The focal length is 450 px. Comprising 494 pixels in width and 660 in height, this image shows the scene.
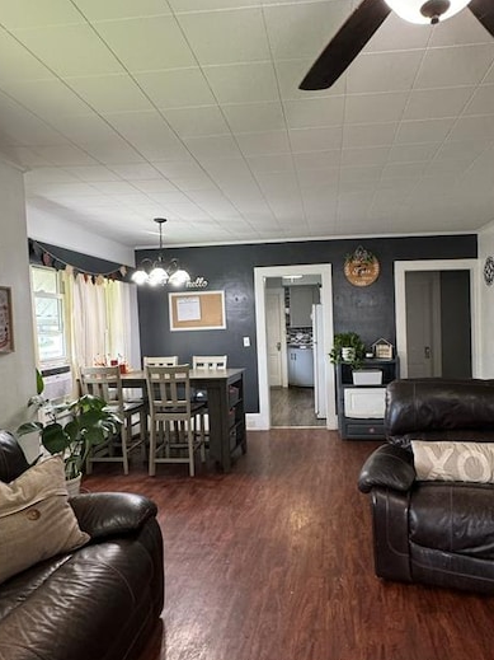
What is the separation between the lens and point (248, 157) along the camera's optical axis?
120 inches

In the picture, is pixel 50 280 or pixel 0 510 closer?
pixel 0 510

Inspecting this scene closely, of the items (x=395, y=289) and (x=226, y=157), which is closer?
(x=226, y=157)

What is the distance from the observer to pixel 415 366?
22.1ft

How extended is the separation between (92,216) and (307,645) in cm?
416

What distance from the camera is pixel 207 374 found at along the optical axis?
4500 mm

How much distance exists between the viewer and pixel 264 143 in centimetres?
281

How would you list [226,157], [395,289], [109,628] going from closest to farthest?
[109,628] → [226,157] → [395,289]

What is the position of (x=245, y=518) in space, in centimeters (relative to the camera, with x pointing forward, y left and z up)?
(331, -1, -139)

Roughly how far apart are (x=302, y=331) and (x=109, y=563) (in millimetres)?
8039

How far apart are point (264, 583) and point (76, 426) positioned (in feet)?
5.41

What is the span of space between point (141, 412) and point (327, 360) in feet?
8.33

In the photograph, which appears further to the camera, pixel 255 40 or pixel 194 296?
pixel 194 296

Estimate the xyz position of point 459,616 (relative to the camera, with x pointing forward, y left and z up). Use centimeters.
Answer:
(201, -100, -134)

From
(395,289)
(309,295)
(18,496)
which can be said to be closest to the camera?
(18,496)

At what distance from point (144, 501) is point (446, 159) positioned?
2930 millimetres

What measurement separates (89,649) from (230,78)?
227cm

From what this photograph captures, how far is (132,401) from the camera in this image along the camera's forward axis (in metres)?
5.15

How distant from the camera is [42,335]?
4578 millimetres

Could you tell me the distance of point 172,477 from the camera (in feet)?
14.3

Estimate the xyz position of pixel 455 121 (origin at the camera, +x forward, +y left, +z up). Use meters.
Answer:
(2.50, -1.21, 1.20)

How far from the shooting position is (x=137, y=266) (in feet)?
21.1

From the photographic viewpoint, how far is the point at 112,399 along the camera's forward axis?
15.4 ft
